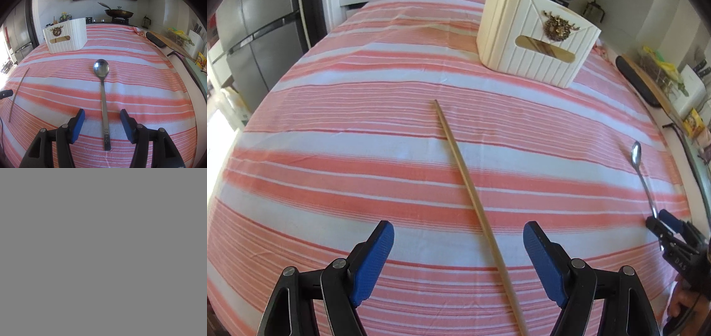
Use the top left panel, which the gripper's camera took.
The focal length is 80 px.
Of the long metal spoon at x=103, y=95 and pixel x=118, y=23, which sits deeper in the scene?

Probably pixel x=118, y=23.

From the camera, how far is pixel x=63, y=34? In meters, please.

Looks like 0.204 meters.

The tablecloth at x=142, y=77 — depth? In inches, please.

Its depth is about 6.7 inches.

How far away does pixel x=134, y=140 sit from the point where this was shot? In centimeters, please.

6.0 centimeters.

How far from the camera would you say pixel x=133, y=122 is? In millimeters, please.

Looks like 81 millimeters.

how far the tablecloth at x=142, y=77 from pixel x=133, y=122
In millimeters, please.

That's roughly 126 millimeters.

